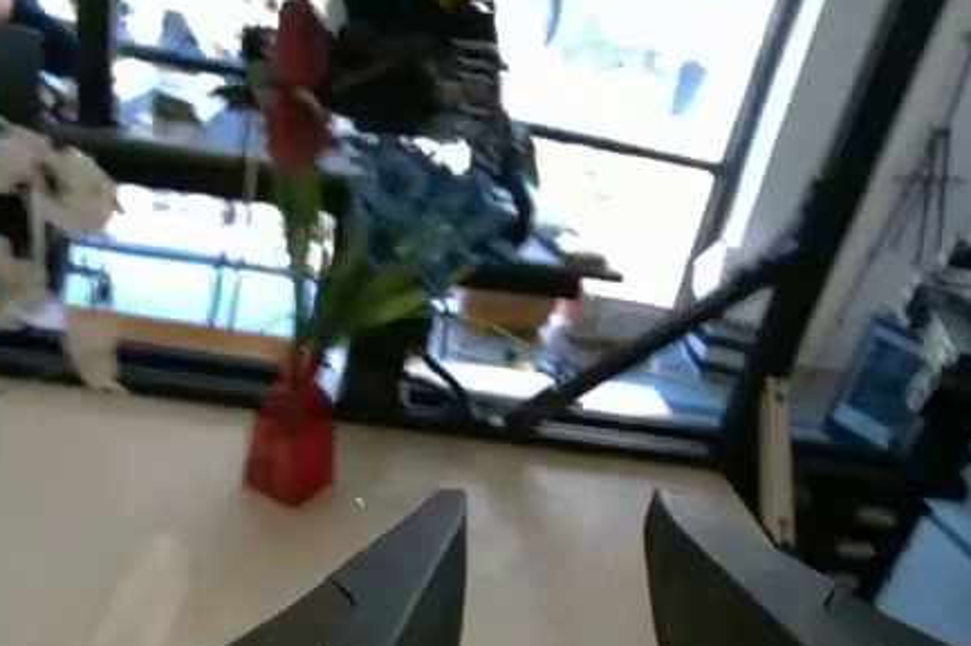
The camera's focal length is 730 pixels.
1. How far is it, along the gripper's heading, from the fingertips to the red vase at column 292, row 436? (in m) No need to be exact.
0.38 metres
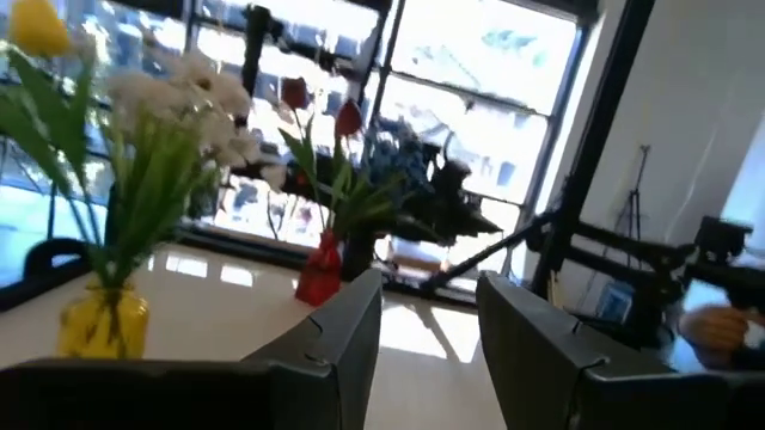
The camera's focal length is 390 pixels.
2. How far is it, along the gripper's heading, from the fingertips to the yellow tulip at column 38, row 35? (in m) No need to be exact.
0.22 metres
